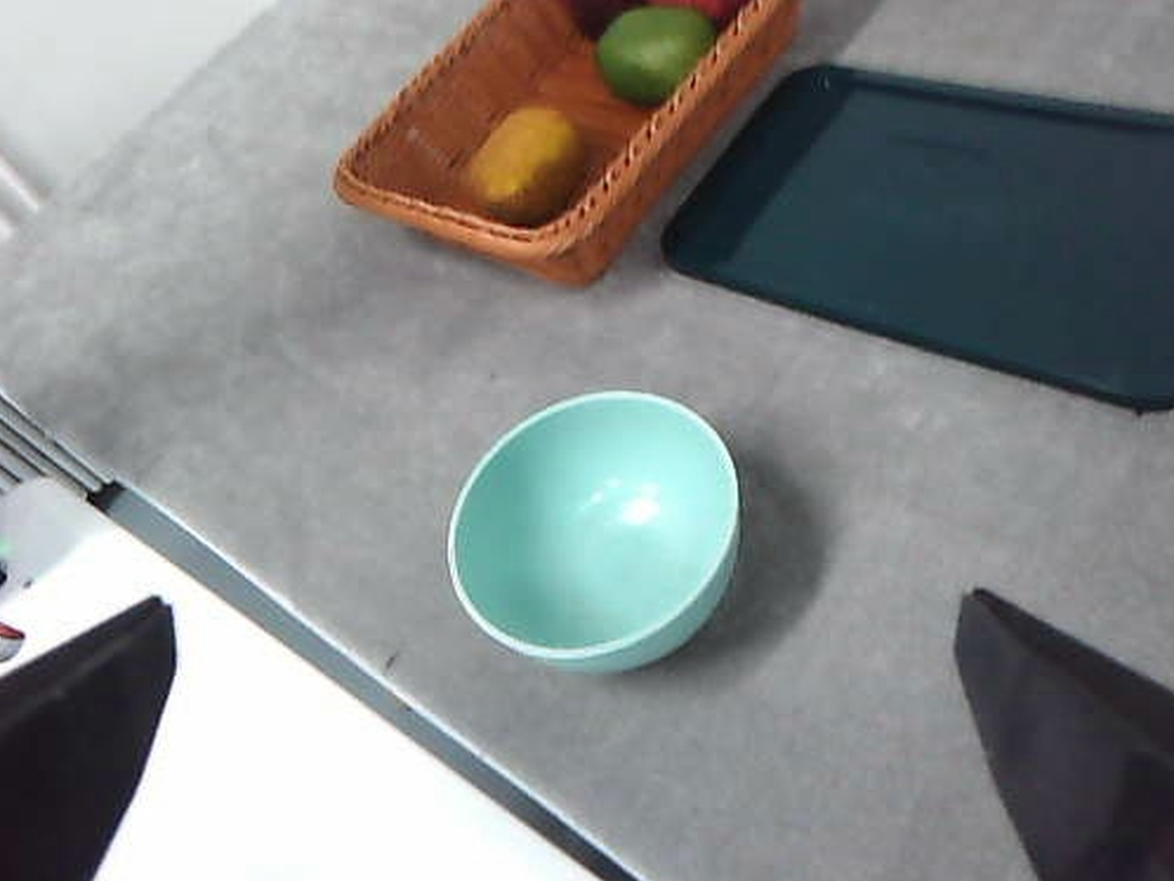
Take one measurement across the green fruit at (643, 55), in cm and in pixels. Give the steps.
True size: about 6.0 cm
Endpoints: (613, 90), (684, 8)
Apparent size = sqrt((684 - 613)^2 + (90 - 8)^2) = 108 px
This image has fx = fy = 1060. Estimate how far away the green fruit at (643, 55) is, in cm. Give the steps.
Depth = focal length * true size / apparent size = 1060 * 6.0 / 108 = 58.9 cm
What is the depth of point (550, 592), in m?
0.446
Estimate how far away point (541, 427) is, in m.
0.454
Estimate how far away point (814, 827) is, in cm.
37.2
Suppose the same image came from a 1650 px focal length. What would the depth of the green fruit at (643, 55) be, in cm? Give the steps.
Depth = focal length * true size / apparent size = 1650 * 6.0 / 108 = 91.7 cm
